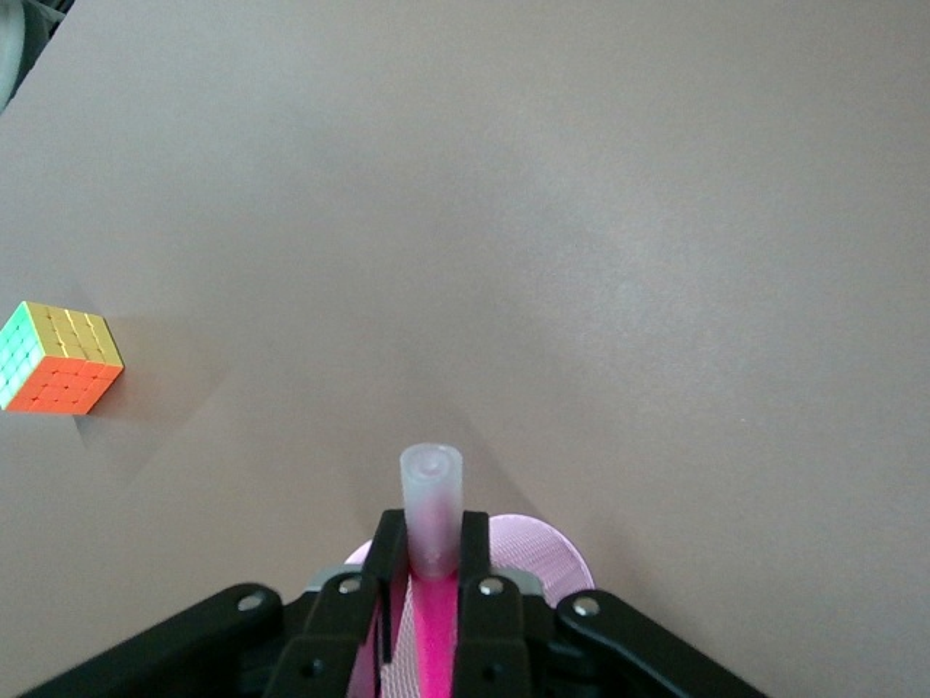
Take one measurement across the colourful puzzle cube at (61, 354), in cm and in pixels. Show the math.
Physical span ≈ 8.0 cm
Edges: (59, 411), (63, 308)
Span in pixels = √((63 - 59)² + (411 - 308)²) = 103 px
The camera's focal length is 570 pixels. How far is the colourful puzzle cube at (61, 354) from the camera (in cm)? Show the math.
Distance = focal length · physical span / span in pixels = 570 · 8.0 / 103 = 44.3 cm
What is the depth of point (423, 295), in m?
0.330
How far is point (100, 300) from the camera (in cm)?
47.3
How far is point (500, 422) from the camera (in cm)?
29.7
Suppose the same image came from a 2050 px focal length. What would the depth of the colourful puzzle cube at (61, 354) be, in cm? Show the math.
Distance = focal length · physical span / span in pixels = 2050 · 8.0 / 103 = 159.2 cm
